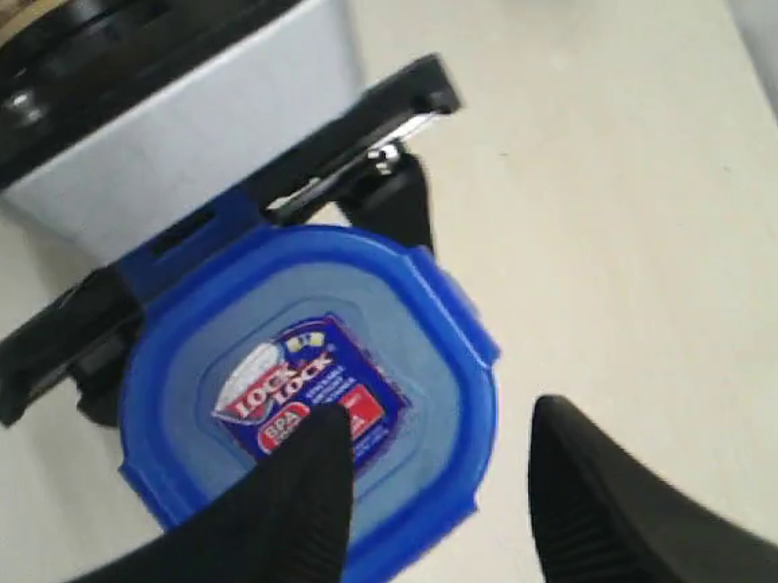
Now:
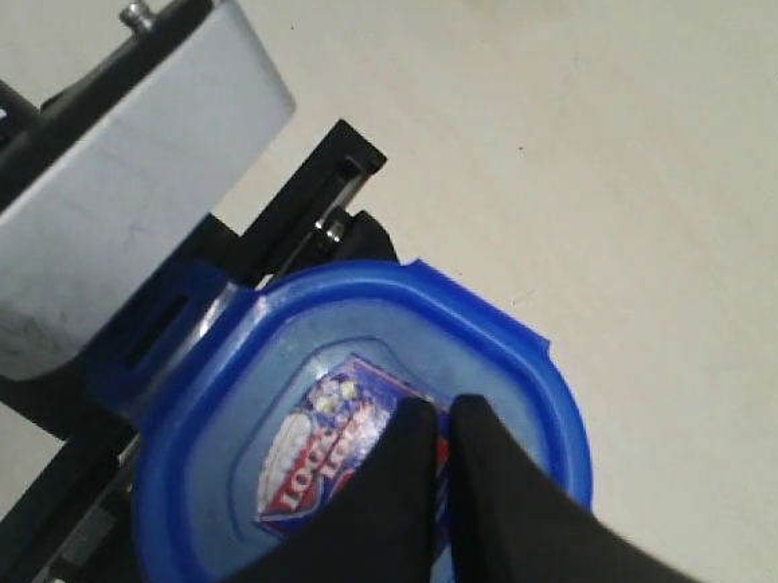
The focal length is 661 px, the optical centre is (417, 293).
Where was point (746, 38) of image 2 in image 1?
[692, 140]
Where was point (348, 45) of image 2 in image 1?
[372, 30]
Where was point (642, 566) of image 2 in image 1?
on the gripper
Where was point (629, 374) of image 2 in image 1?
[527, 383]
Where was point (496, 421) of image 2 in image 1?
on the gripper
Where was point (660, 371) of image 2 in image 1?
[551, 388]
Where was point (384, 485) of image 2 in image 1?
on the gripper
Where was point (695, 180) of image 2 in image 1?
[621, 242]
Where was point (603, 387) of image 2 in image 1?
[504, 389]
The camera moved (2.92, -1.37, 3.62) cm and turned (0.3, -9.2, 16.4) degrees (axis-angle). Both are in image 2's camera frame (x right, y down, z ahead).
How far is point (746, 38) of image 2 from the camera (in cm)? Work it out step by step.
Same point in image 1: (692, 140)
Lens distortion: small
Without the rotation = (692, 140) rotated by (-0.3, 9.2, -16.4) degrees = (764, 39)
Parallax in x = 764 - 746 = 18 px
Pixels from centre = 764 - 417 = 347 px
Depth = (focal length * move right - pixels from centre * move ahead) / parallax = (661 * 2.92 - 347 * 3.62) / 18 = (1930.12 - 1256.14) / 18 = 673.98 / 18 = 37.4 cm
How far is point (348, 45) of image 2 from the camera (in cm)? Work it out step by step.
Same point in image 1: (372, 30)
Lens distortion: small
Without the rotation = (372, 30) rotated by (-0.3, 9.2, -16.4) degrees = (405, 44)
Parallax in x = 405 - 348 = 57 px
Pixels from centre = 405 - 417 = -12 px
Depth = (focal length * move right - pixels from centre * move ahead) / parallax = (661 * 2.92 - (-12) * 3.62) / 57 = (1930.12 - (-43.44)) / 57 = 1973.56 / 57 = 34.6 cm
